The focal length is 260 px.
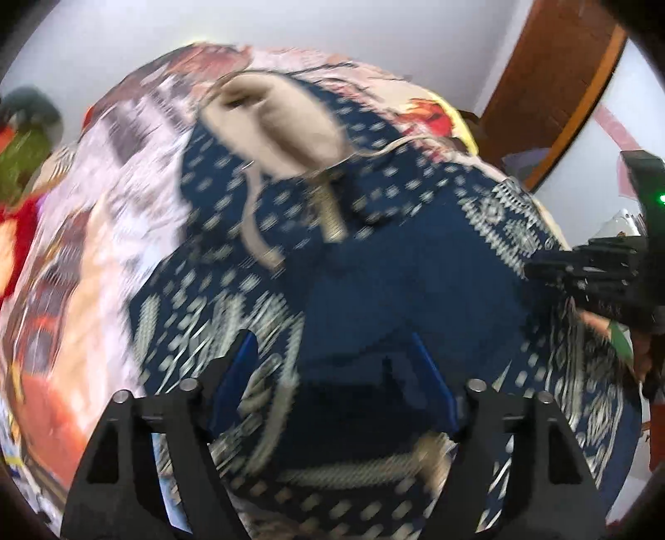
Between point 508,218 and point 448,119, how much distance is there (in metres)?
0.276

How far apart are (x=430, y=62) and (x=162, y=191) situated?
187.2 cm

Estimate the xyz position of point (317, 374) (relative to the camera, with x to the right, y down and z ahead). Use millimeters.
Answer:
(-12, 78, 173)

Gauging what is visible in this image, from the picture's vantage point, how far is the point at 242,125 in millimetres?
245

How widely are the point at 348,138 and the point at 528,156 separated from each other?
1.673 metres

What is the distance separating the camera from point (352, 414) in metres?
0.153

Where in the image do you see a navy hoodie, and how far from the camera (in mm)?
[415, 258], 217 mm

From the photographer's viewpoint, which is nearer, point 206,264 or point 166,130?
point 206,264

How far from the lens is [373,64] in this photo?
1202mm

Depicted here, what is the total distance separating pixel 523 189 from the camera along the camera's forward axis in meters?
0.243

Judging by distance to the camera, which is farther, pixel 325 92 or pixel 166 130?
pixel 166 130

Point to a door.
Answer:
(552, 83)

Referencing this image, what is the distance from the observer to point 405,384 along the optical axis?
162 mm

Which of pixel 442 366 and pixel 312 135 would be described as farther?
pixel 312 135

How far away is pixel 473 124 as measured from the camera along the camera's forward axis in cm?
168.3

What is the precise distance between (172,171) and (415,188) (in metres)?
0.272

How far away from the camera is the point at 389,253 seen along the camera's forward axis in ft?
0.715

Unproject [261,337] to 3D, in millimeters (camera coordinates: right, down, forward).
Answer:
(-59, 57, 195)

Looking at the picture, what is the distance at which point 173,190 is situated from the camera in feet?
0.769
